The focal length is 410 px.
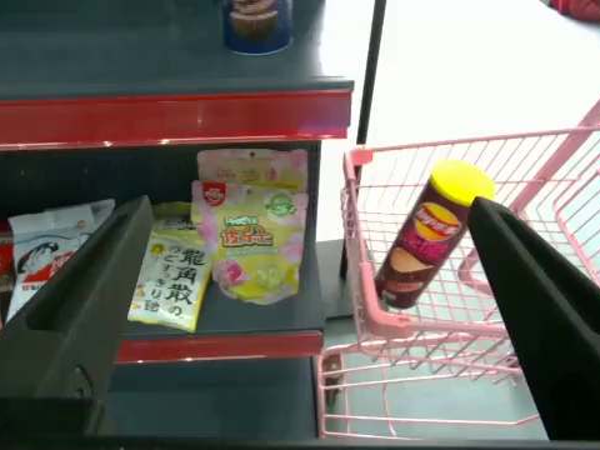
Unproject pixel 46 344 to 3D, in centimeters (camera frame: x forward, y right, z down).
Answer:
(6.9, -4.5, 2.1)

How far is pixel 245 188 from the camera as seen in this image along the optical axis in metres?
0.590

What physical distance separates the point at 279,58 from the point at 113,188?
0.546 metres

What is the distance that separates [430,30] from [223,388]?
271.6cm

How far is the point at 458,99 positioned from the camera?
92.41 inches

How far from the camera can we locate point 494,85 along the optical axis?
245.7 centimetres

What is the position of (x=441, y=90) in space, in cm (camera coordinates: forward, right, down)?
(239.0, 80.9, -77.0)

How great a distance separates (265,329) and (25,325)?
0.600m

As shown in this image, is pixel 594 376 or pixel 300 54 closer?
pixel 594 376

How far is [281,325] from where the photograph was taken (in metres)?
0.661

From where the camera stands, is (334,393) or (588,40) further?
(588,40)

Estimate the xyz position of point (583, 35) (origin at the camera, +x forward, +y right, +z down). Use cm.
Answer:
(291.3, 193.9, -130.2)

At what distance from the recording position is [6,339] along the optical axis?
70mm

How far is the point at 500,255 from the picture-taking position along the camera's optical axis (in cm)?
10.8

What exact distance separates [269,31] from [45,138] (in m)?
0.214

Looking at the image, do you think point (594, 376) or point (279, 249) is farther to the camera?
point (279, 249)

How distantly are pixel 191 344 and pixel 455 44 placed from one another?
9.007 feet

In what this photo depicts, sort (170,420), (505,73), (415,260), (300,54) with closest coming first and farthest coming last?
(300,54) < (415,260) < (170,420) < (505,73)

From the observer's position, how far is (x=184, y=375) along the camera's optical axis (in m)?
0.989

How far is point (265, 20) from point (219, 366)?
0.854 meters

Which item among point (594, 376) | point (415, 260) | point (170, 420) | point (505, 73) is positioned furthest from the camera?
point (505, 73)

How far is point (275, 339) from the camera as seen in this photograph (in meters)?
0.658

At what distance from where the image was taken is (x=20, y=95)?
1.054ft
